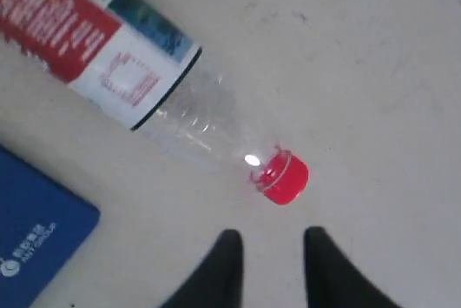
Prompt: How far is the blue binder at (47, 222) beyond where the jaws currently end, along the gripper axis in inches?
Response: 4.7 inches.

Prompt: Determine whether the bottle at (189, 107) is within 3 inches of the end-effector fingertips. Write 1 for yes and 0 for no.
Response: 0

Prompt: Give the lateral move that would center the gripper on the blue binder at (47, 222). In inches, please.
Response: 5.2 inches left.

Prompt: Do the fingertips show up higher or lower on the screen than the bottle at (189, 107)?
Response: Lower.

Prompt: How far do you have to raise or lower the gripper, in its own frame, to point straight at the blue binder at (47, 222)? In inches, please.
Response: 2.2 inches down.

